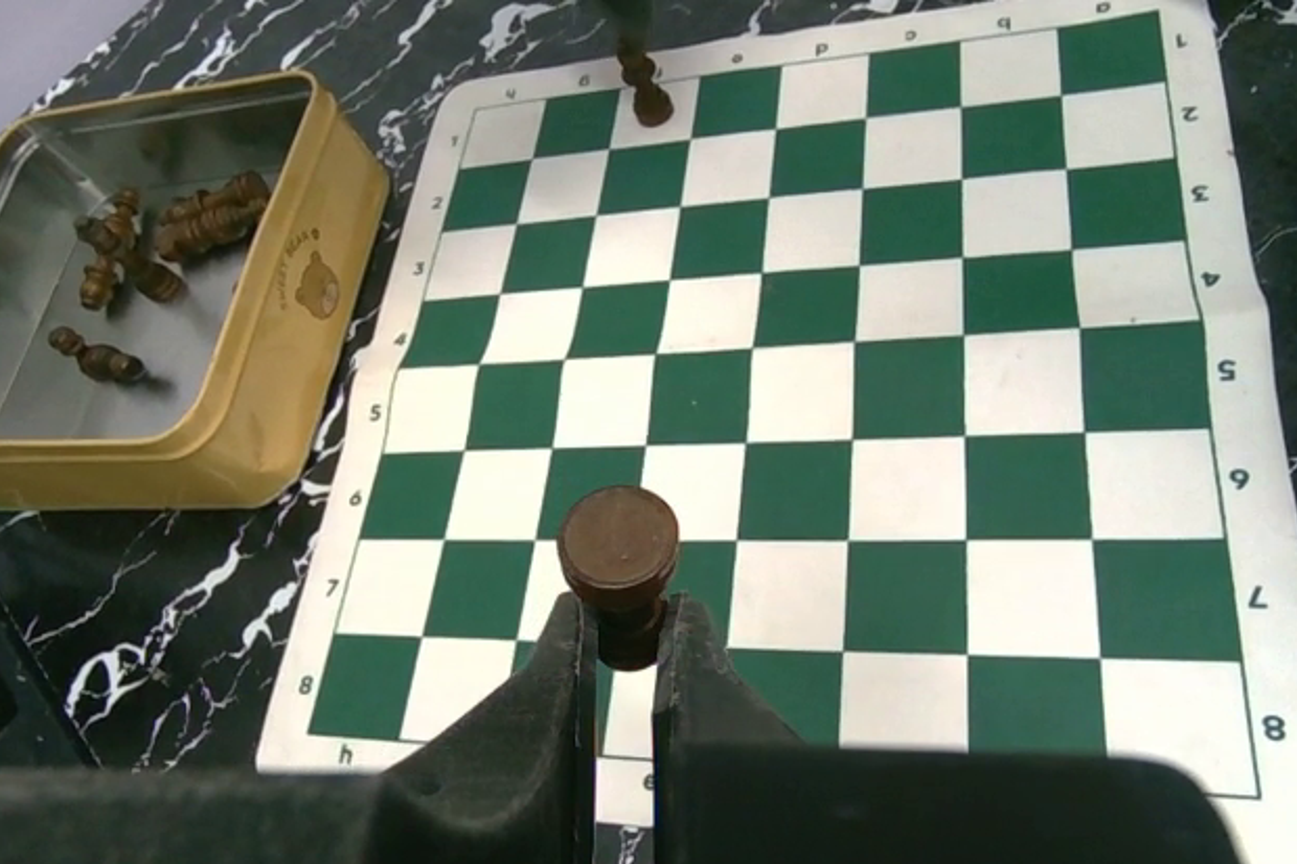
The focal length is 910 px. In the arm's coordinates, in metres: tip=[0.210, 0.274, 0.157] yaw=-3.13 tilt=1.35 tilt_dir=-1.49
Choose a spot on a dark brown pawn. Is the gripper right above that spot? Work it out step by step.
Dark brown pawn: pixel (620, 528)
Where the gripper would land: (637, 618)
Gap right in the picture ≈ 0.008 m
Gap up in the picture ≈ 0.002 m
Picture right, in the arm's axes = (cos(yaw), sin(yaw)) = (cos(-3.13), sin(-3.13)) = (-1.000, -0.012)
Picture up, in the arm's axes = (-sin(yaw), cos(yaw)) = (0.012, -1.000)
Move = gap right × picture right + gap up × picture up = 0.008 × (-1.000, -0.012) + 0.002 × (0.012, -1.000) = (-0.008, -0.002) m
New position = tip + move = (0.210, 0.274) + (-0.008, -0.002) = (0.202, 0.272) m
Length of the move = √((-0.008)² + (-0.002)²) = 0.008 m
Lined up (within 0.02 m)? 0.008 < 0.02, so yes
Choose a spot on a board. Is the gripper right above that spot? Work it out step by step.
Board: pixel (858, 308)
Where the gripper would land: (637, 618)
Gap right in the picture ≈ 0.038 m
Gap up in the picture ≈ 0.163 m
Picture right, in the arm's axes = (cos(yaw), sin(yaw)) = (cos(-3.13), sin(-3.13)) = (-1.000, -0.012)
Picture up, in the arm's axes = (-sin(yaw), cos(yaw)) = (0.012, -1.000)
Move = gap right × picture right + gap up × picture up = 0.038 × (-1.000, -0.012) + 0.163 × (0.012, -1.000) = (-0.036, -0.163) m
New position = tip + move = (0.210, 0.274) + (-0.036, -0.163) = (0.174, 0.111) m
Length of the move = √((-0.036)² + (-0.163)²) = 0.167 m
Lined up (within 0.02 m)? 0.167 ≥ 0.02, so no
